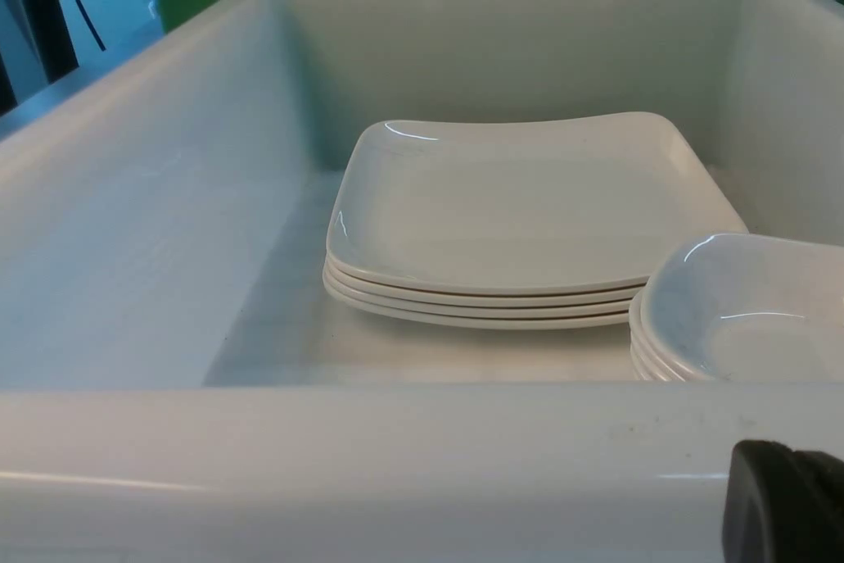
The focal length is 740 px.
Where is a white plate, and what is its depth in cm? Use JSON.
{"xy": [546, 207], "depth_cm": 47.8}
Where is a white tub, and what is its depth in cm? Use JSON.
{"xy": [372, 480], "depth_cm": 13.0}
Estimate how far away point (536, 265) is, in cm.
42.1
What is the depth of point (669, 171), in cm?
51.0
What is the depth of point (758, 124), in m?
0.509
